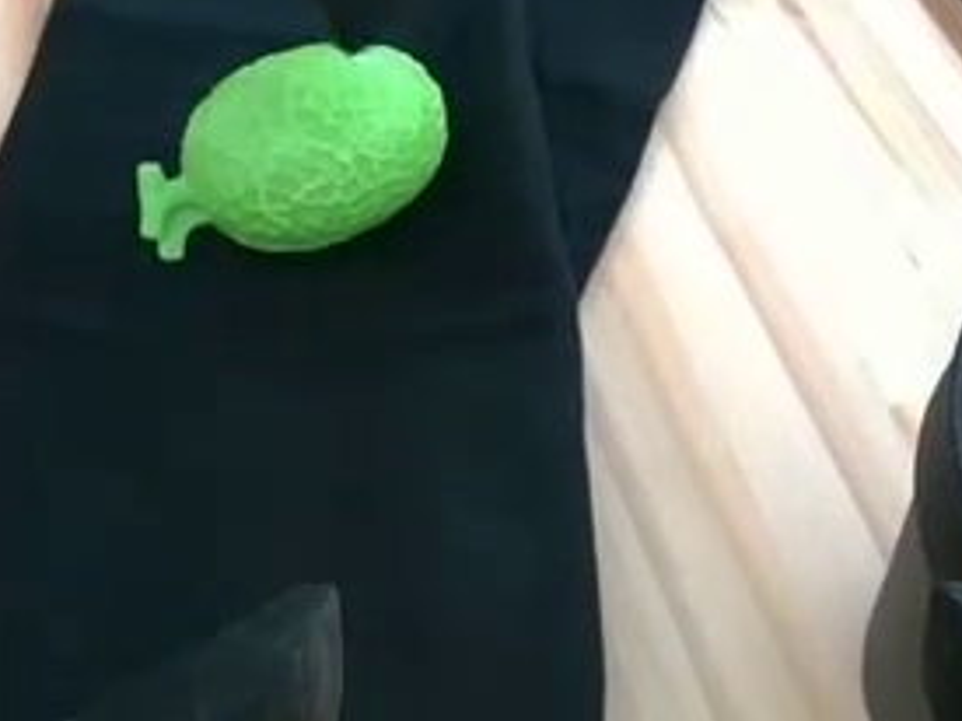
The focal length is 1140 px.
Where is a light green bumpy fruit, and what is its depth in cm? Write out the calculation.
Position in the image: (316, 134)
Opposite edges: (184, 157), (446, 136)
Span in the image = sqrt((446 - 184)^2 + (157 - 136)^2) = 263 px
Actual span ≈ 6.6 cm
Distance = focal length * actual span / span in the image = 1140 * 6.6 / 263 = 28.6 cm
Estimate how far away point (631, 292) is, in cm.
31.4
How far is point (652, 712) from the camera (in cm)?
24.8
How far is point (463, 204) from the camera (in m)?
0.30
